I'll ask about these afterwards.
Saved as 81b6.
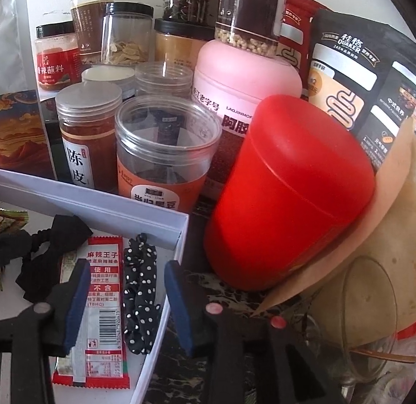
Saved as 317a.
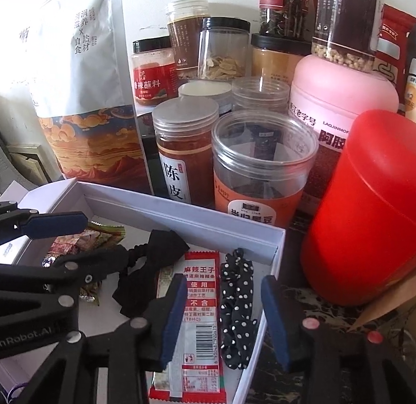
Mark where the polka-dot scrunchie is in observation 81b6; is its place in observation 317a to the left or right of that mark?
right
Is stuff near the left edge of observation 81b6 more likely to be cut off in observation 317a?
no
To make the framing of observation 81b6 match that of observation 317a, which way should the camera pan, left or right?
left
